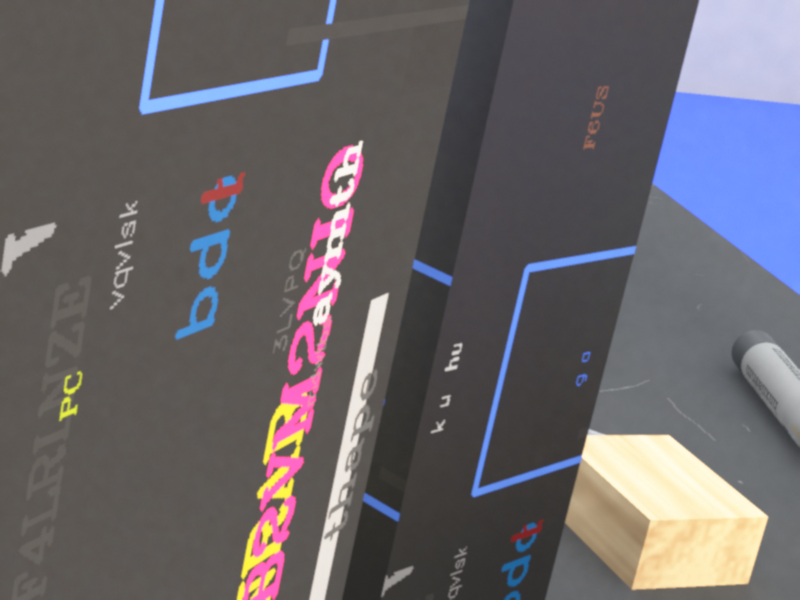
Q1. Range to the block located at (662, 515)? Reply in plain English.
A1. Estimated at 0.472 meters.

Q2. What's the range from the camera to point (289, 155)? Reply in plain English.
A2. About 0.248 meters from the camera.

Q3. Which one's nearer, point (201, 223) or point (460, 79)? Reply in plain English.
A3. The nearer one is point (201, 223).

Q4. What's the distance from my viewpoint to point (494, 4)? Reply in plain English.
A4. It's 0.325 meters away.

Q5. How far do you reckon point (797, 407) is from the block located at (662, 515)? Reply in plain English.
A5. Around 0.148 meters, point to point.

